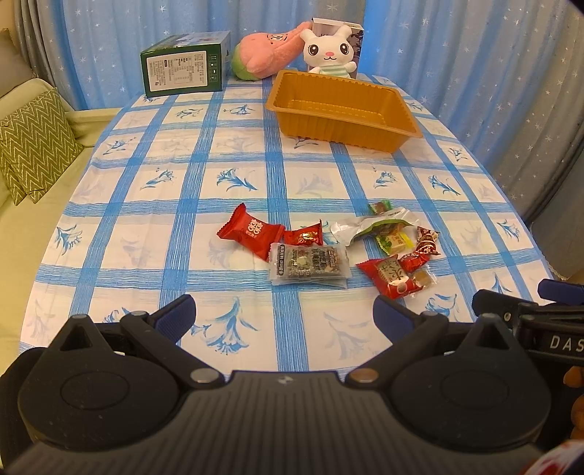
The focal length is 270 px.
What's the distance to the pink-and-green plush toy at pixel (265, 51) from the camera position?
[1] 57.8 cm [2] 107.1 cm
[1]

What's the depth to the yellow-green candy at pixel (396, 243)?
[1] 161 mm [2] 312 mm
[2]

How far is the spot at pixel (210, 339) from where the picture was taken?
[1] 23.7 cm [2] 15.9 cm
[1]

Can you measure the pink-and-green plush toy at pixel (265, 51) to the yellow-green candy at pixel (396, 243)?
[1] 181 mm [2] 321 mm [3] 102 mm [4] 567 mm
[4]

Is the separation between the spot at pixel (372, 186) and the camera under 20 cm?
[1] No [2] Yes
[1]

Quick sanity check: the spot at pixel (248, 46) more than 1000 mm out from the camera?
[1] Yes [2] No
[2]

